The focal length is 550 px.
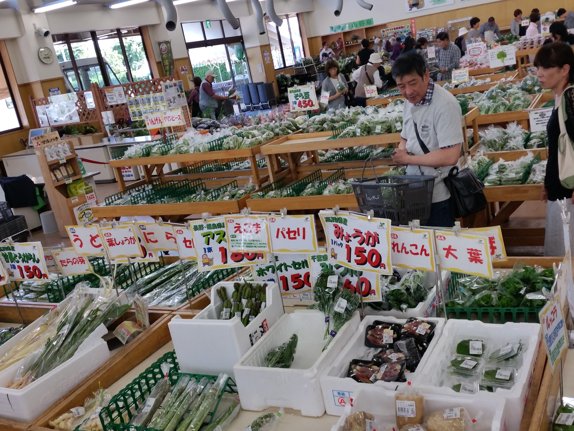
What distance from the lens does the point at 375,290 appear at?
206cm

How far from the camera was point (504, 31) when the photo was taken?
1514cm

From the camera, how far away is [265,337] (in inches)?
80.7

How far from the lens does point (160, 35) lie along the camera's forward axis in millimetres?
13826

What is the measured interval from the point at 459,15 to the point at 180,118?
517 inches

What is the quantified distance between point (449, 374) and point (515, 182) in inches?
93.2

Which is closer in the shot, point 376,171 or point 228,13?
point 376,171

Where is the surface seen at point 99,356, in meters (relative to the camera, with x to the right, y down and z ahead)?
(-0.78, 0.59, 2.35)

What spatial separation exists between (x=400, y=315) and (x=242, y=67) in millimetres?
15833

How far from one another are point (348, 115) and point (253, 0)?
7.80ft

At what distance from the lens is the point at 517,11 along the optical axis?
12.4m

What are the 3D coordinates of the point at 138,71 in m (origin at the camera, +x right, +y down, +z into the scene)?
(-3.61, -3.51, 13.72)

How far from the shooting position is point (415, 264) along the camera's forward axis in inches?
75.6

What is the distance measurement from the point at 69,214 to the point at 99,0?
6.47m

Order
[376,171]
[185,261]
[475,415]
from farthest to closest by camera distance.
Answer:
1. [376,171]
2. [185,261]
3. [475,415]

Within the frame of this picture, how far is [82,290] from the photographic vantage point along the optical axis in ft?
8.91

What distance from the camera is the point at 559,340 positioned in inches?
57.4

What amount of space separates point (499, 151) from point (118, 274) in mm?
3098

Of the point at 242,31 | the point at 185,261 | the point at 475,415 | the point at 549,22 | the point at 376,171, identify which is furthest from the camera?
the point at 242,31

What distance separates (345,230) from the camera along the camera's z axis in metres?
2.01

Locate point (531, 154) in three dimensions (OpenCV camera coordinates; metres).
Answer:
(1.91, -0.48, 4.18)

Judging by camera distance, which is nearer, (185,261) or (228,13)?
(185,261)

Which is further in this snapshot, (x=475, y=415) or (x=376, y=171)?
(x=376, y=171)
